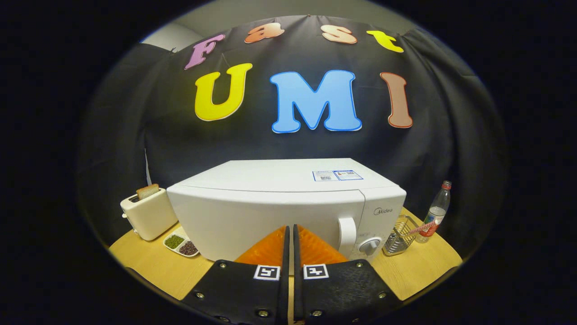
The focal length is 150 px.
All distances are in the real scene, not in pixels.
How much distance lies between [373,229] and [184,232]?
54.1 centimetres

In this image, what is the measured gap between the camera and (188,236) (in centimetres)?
22.2

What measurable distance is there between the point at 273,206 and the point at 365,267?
12.9cm

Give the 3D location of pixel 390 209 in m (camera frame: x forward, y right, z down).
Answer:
(0.163, 0.134, 0.065)

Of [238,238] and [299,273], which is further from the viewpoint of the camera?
[238,238]

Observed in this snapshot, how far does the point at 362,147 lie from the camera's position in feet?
1.71

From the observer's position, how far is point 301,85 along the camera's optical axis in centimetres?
49.7

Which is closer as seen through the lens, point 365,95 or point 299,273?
point 299,273

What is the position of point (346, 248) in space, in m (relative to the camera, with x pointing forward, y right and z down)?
(0.156, 0.070, 0.118)

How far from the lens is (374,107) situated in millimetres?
471

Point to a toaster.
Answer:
(147,214)

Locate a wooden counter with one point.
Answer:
[419, 266]

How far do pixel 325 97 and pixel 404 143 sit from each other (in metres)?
0.39

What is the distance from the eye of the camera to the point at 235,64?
0.48 meters

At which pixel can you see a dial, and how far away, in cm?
(370,246), 17.9 cm

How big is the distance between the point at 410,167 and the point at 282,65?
0.74 metres

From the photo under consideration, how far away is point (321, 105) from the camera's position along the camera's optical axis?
50.9 cm

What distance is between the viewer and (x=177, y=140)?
549 mm

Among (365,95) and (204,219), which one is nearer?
(204,219)

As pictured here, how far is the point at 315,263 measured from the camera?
0.08m

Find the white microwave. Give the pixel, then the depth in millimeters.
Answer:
(280, 211), 172 millimeters
